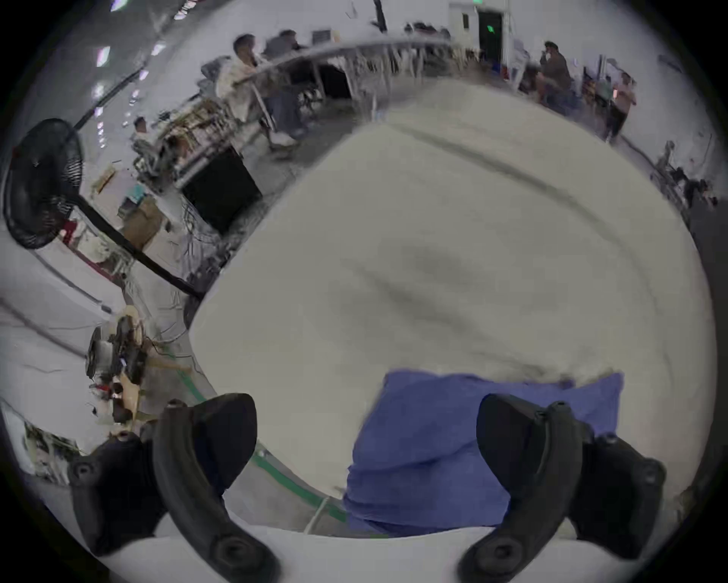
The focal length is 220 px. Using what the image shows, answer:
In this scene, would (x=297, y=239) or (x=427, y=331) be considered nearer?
(x=427, y=331)

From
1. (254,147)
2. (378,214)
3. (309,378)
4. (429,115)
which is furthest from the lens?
(254,147)

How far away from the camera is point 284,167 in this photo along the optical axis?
4.657ft

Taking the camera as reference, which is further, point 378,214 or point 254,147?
point 254,147

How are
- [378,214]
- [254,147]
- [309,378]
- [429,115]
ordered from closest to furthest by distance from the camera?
[309,378], [378,214], [429,115], [254,147]

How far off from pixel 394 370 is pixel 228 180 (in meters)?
1.311

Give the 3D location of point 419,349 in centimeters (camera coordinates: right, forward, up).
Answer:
(6.0, 22.9, -6.3)

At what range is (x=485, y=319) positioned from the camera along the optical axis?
0.228 meters

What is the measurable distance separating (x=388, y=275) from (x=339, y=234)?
0.338 feet

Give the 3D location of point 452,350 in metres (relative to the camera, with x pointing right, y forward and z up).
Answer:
(0.097, 0.222, -0.065)

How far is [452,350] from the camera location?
222 mm

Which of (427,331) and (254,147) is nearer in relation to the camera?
(427,331)

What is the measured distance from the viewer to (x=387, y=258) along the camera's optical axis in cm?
28.4

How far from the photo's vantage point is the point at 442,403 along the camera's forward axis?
0.197m

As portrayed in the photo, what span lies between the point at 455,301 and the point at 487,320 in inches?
1.81

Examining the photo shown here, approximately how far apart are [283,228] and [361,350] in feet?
0.811

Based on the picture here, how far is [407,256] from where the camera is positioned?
0.918 feet

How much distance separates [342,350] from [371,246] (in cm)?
14.6

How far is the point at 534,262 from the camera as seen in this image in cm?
24.6

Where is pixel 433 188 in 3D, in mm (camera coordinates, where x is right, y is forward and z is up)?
(118, 330, 177)

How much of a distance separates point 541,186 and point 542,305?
0.903 ft

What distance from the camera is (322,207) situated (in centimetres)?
35.0

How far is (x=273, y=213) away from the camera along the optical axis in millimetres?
370
